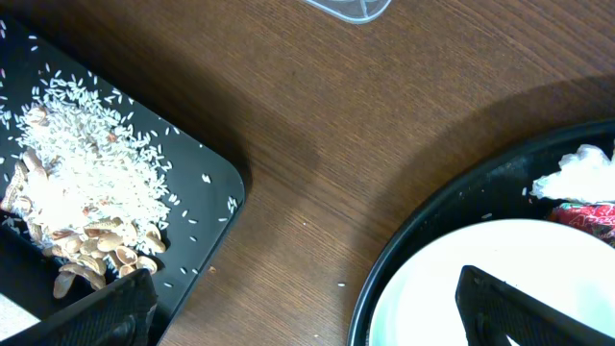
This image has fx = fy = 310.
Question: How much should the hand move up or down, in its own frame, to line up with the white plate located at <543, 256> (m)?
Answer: Go 0.074 meters down.

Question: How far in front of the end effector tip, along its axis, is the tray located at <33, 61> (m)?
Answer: That'd be 0.187 meters.

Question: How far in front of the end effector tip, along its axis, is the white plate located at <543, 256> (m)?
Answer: That'd be 0.098 meters.

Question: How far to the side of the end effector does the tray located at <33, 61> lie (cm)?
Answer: That's 21.7 centimeters left.

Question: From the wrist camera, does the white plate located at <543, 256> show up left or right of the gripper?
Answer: Right!

